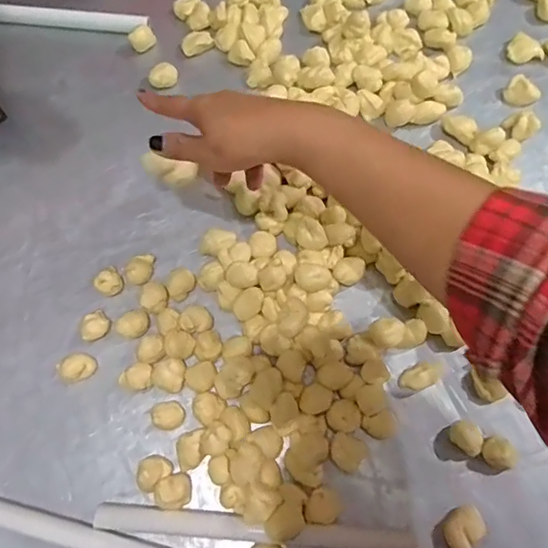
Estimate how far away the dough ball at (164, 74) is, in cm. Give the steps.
Endpoints: (147, 76), (178, 76)
Real size ~ 3.6 cm
Size in the image = 178 - 147 = 31 px
Focal length ~ 520 px
Distance = focal length * real size / size in the image = 520 * 3.6 / 31 = 60.4 cm
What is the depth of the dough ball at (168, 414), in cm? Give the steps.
Endpoints: (150, 416), (185, 416)
Real size ~ 3.2 cm
Size in the image = 185 - 150 = 35 px
Distance = focal length * real size / size in the image = 520 * 3.2 / 35 = 47.5 cm
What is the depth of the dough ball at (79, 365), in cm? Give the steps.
Endpoints: (56, 367), (97, 367)
Real size ~ 3.9 cm
Size in the image = 97 - 56 = 41 px
Distance = focal length * real size / size in the image = 520 * 3.9 / 41 = 49.5 cm
